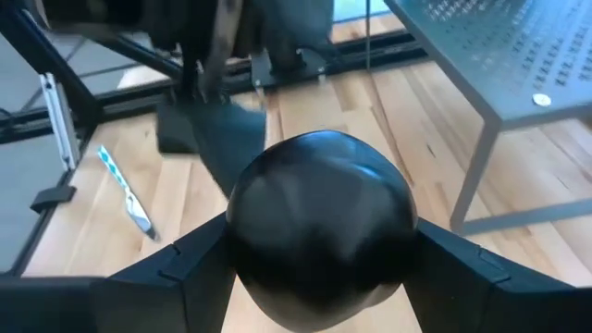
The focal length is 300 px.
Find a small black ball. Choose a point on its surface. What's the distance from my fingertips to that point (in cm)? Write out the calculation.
Where the fingertips would meet: pixel (322, 219), depth ≈ 10.9 cm
Small black ball: pixel (318, 217), depth ≈ 6.9 cm
Ahead = object depth - fingertip depth = 6.9 - 10.9 = -4.0 cm
Right of the fingertips ≈ -0.5 cm
Down from the fingertips ≈ -0.7 cm
Total distance = √(ahead² + right² + down²) = √((-4.0)² + (-0.5)² + (-0.7)²) = 4.1 cm
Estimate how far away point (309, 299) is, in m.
0.072
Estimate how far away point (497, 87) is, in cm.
20.7
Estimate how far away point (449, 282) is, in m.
0.071
